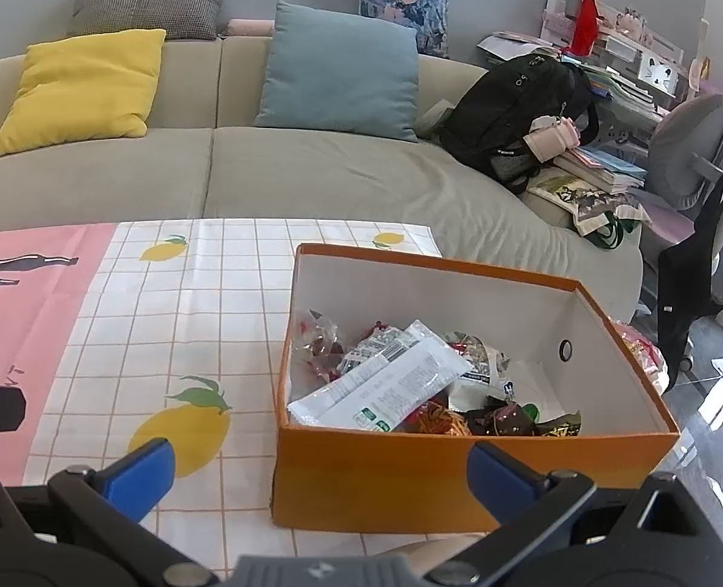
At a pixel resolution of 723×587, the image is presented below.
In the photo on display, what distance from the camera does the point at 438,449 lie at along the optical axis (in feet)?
0.807

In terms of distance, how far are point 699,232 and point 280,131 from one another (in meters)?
1.169

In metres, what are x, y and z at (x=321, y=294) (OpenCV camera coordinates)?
(-0.038, 0.000, 0.432)

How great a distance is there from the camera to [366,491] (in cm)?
26.6

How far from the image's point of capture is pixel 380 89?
120.6 centimetres

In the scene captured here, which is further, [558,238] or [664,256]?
[664,256]

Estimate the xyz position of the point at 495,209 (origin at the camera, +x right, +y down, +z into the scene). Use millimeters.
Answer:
(284, -180, 928)

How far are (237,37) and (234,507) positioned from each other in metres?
1.377

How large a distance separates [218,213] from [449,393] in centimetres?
53.0

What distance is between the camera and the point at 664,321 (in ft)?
3.705

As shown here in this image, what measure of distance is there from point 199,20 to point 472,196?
39.24 inches

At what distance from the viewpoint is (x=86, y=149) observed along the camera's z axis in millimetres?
883

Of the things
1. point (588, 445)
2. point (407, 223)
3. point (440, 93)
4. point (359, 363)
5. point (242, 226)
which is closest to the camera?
point (588, 445)

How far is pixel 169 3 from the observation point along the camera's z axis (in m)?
1.120

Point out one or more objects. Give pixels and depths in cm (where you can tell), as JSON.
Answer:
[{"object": "long white packet", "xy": [390, 391], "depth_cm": 32.8}, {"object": "grey chair", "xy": [706, 164]}]

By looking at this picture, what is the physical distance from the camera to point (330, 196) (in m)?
0.820

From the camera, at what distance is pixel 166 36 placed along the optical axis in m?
1.140

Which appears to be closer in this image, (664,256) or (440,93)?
(664,256)
